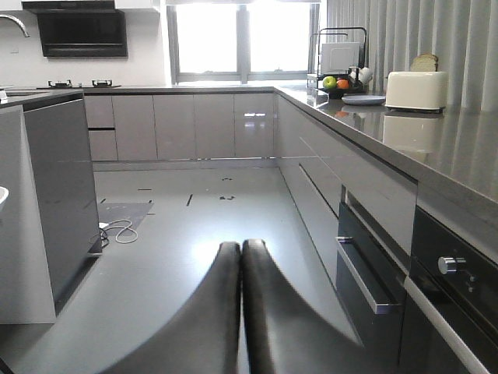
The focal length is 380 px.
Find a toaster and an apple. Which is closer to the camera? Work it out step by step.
Toaster: pixel (417, 91), depth ~ 151.5 cm
Apple: pixel (329, 81), depth ~ 222.1 cm
Comparison: 151.5 < 222.1
Closer to the camera: toaster
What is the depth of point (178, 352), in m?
0.063
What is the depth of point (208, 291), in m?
0.086
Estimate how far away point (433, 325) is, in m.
0.784
